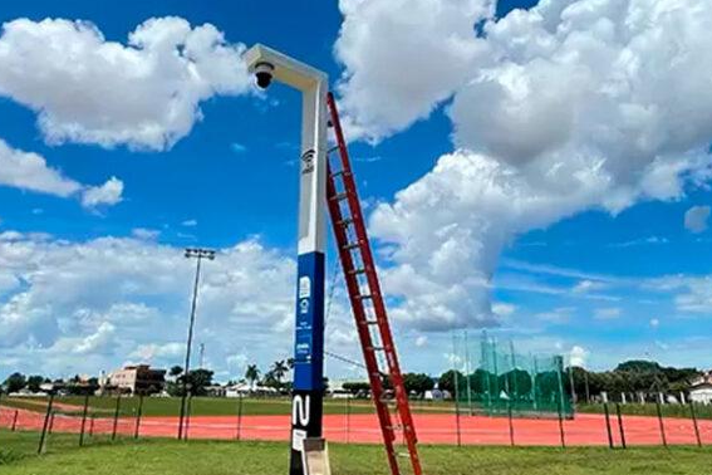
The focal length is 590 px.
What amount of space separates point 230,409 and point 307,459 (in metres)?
57.7

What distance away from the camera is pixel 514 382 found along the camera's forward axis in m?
42.1

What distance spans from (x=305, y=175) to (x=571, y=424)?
36.9m

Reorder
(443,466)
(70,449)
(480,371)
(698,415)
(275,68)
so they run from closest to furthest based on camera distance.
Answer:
(275,68) → (443,466) → (70,449) → (480,371) → (698,415)

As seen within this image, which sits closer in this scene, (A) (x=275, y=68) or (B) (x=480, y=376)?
(A) (x=275, y=68)

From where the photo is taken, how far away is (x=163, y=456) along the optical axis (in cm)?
1594

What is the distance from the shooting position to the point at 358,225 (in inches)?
260

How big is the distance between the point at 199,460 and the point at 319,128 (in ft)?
38.6

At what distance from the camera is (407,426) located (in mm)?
6163

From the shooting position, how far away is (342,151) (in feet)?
22.2

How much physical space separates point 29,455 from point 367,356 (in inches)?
523

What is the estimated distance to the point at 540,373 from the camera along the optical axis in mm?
41084

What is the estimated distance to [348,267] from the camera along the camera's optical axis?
6685 mm

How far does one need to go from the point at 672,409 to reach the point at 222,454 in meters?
52.9

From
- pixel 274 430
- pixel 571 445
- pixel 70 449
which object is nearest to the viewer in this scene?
pixel 70 449

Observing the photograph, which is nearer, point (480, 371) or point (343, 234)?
point (343, 234)

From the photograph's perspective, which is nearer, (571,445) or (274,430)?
(571,445)

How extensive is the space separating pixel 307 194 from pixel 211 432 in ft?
81.5

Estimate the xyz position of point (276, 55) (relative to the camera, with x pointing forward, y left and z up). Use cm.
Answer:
(638, 86, 196)

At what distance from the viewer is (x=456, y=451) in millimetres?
17885

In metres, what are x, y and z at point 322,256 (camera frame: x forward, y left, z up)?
(6.08, 0.35, -0.20)

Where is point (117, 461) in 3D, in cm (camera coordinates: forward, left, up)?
(1457, 600, -563)

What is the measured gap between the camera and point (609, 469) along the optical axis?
1358 cm
